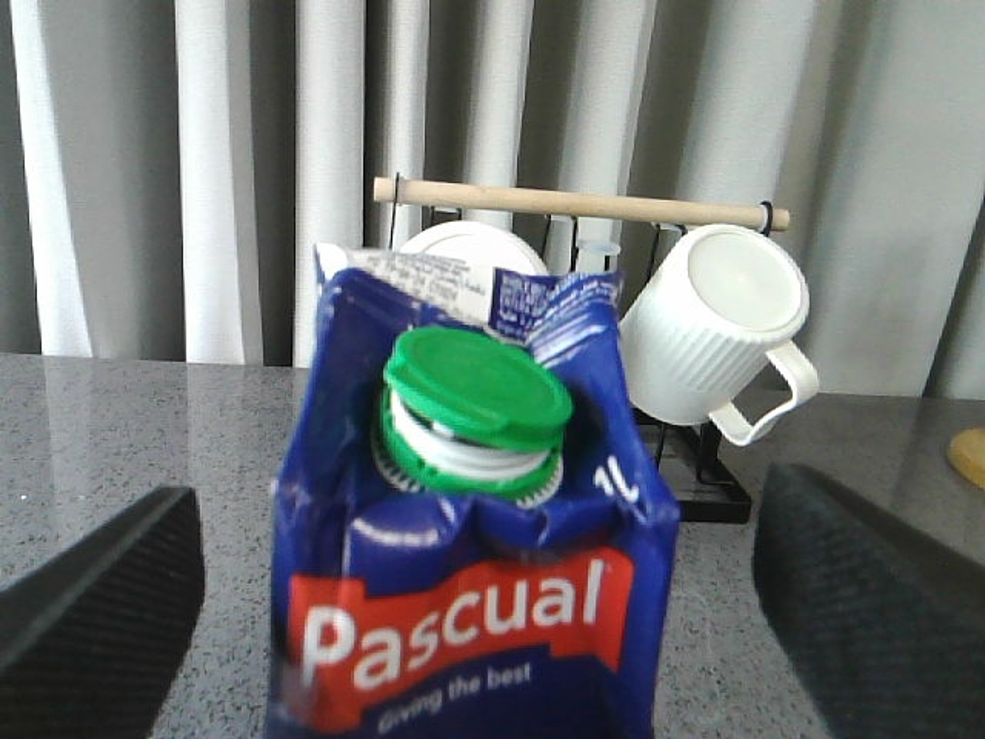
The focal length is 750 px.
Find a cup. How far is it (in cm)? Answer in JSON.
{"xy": [719, 311], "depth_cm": 37.4}
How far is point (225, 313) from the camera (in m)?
0.582
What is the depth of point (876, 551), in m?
0.077
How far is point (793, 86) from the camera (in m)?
0.547
